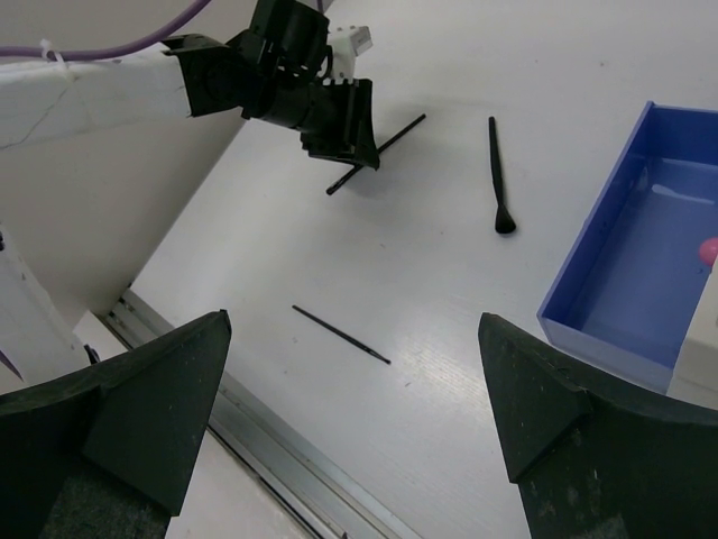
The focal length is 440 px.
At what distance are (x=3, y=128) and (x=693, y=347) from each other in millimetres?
481

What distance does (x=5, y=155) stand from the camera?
63.2 centimetres

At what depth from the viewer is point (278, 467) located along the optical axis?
1.588ft

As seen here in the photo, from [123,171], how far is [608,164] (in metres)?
0.739

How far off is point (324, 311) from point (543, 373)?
46.4cm

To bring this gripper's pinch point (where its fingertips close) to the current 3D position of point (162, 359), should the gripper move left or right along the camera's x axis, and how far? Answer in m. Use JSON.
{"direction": "left", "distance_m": 0.043}

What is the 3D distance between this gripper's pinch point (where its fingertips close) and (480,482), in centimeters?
30.8

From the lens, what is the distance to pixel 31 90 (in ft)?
1.072

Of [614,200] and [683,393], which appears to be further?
[614,200]

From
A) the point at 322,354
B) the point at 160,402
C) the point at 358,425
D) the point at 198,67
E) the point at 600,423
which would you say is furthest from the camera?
the point at 322,354

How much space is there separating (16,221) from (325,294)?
506 mm

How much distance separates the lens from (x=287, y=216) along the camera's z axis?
65.7 centimetres

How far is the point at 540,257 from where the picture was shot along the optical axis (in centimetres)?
45.0

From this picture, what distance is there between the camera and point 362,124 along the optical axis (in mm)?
544

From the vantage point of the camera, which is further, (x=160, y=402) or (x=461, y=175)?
(x=461, y=175)

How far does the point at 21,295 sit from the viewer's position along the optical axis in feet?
1.304

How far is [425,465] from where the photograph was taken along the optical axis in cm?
41.2

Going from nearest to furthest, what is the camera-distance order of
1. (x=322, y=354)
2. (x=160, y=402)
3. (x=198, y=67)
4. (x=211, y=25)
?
(x=160, y=402) → (x=198, y=67) → (x=322, y=354) → (x=211, y=25)

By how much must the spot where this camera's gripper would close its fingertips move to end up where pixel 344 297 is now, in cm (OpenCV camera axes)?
(-2.4, 1.8, 39.3)

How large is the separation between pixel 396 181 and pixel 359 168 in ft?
0.231

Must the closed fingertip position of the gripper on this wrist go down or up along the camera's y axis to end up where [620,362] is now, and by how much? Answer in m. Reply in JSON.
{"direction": "down", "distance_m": 0.056}

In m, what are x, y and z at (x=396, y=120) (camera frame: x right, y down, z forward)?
(0.040, -0.212, 0.642)

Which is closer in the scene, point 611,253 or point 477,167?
point 611,253

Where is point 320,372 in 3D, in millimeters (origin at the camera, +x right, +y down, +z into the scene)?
(-56, 123, 511)

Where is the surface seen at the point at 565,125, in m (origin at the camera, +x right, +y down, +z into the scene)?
(0.228, -0.163, 0.505)

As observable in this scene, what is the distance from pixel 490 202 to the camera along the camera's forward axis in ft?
1.659

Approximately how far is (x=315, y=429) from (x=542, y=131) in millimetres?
429
